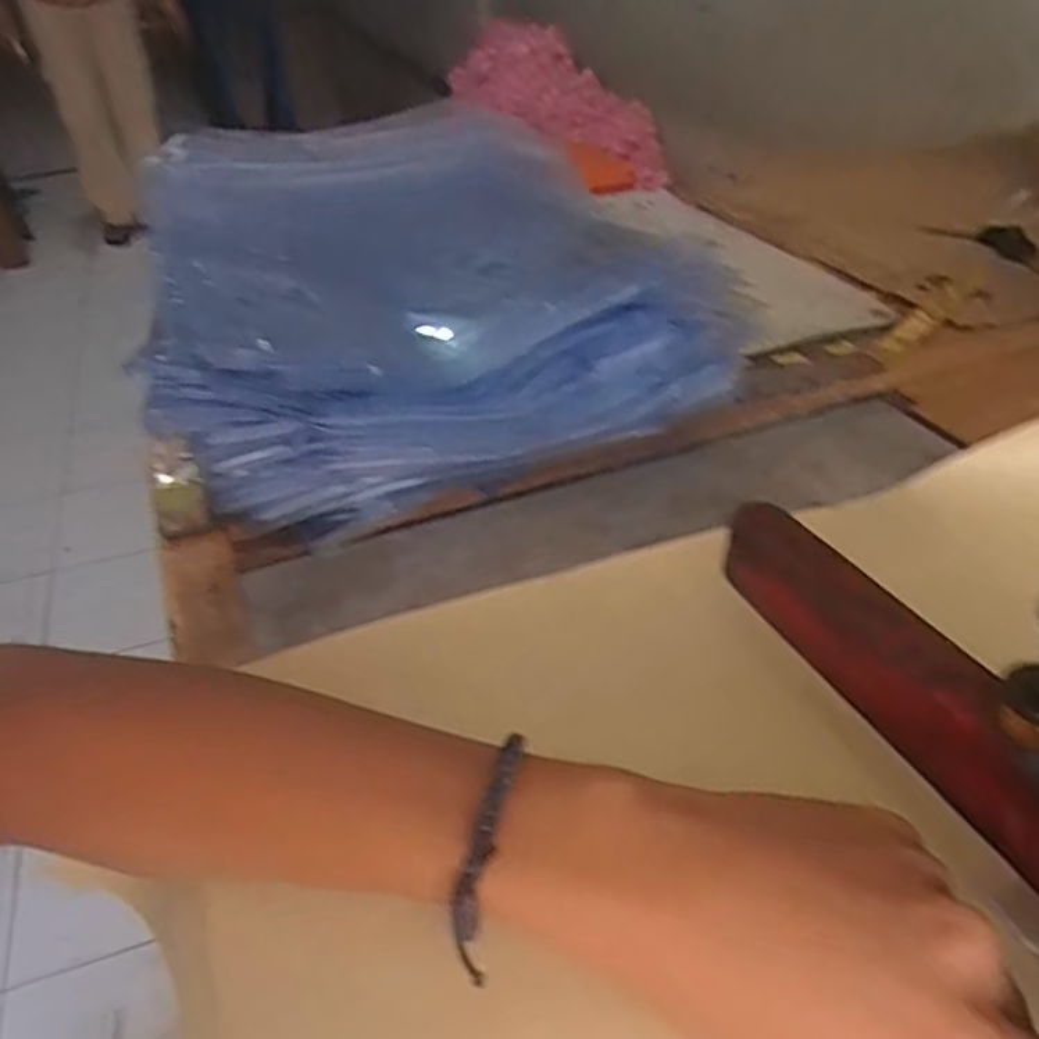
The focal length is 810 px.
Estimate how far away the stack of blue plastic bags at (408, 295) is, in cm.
52.5
